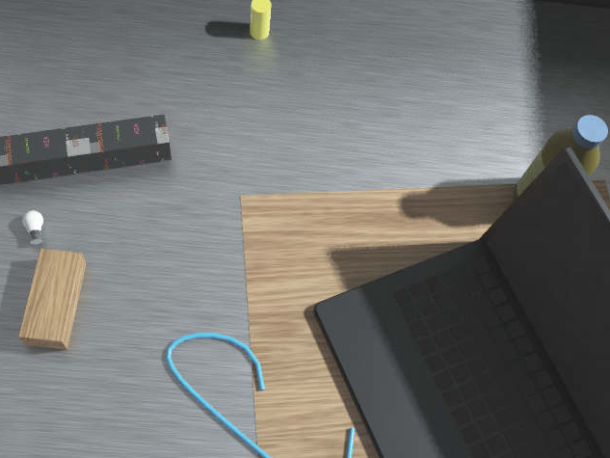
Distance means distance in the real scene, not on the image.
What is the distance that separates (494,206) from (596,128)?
164mm

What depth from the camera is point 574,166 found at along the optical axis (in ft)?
2.34

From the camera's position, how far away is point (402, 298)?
0.84 m

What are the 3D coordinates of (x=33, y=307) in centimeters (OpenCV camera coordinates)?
(-26.2, 7.5, 78.6)

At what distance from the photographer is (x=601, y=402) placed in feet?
2.52

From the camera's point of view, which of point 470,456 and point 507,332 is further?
point 507,332

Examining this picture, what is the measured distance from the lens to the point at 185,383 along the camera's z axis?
0.79 m

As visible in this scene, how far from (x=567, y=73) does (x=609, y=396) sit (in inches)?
16.62

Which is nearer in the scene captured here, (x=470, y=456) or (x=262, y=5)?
(x=470, y=456)

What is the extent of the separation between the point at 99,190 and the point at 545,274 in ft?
1.54

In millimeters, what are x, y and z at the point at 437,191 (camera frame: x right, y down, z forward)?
(148, -42, 910)

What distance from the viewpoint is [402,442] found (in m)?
0.78

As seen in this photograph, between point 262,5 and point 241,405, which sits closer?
point 241,405

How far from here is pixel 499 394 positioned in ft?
2.66

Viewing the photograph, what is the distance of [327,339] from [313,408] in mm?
69

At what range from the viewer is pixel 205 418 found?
0.79m

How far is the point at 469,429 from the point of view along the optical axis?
79.3 centimetres
